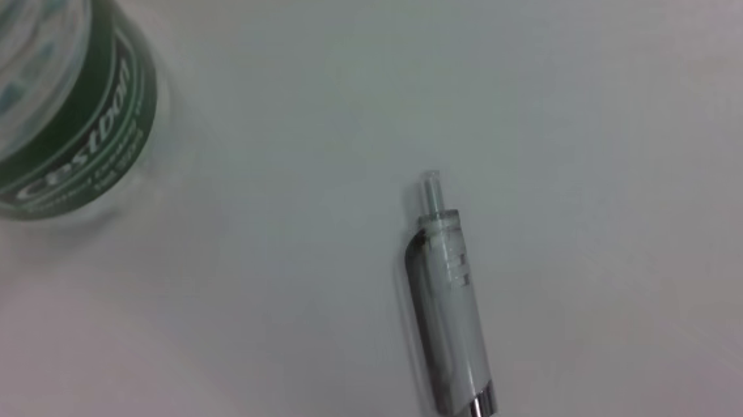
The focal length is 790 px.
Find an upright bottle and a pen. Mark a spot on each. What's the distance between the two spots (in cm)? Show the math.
Upright bottle: at (17, 77), depth: about 13.1 cm
Pen: at (455, 327), depth: about 20.5 cm
Difference across the image: about 10.3 cm
Depth difference = 20.5 - 13.1 = 7.4 cm
Total distance = sqrt(difference across the image^2 + depth difference^2) = sqrt(10.3^2 + 7.4^2) = 12.7 cm
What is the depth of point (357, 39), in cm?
22.5
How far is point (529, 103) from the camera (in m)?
0.220
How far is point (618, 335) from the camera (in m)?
0.207
